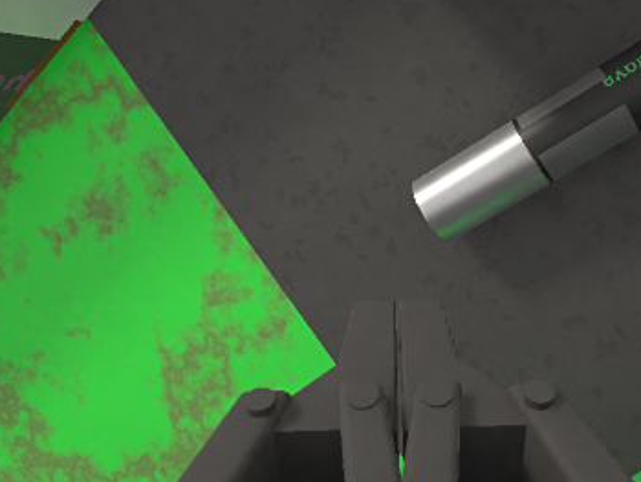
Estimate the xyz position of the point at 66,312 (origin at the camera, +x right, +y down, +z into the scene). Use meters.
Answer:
(-0.082, 0.023, 0.225)

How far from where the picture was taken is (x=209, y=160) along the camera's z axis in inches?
7.62

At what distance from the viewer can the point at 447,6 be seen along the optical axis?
0.160 meters

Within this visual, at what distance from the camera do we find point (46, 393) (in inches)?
9.23

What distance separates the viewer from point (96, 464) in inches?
9.17

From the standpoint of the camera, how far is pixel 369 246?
181 mm

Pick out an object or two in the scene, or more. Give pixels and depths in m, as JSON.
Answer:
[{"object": "battery", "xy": [548, 142], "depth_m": 0.141}]

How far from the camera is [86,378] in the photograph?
227 millimetres

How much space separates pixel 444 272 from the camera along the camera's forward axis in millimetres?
175

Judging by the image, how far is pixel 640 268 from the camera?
0.156 metres
